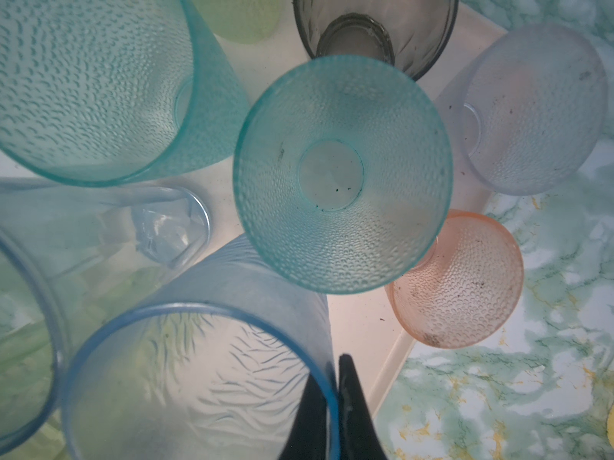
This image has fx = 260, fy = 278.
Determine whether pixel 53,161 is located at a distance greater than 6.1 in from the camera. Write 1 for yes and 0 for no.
0
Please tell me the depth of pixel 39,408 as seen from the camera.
8.3 cm.
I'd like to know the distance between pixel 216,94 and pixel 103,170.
4.6 cm.
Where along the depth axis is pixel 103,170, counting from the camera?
9.2 cm.
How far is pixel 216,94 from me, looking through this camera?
9.8 cm.
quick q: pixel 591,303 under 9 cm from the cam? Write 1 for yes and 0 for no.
0
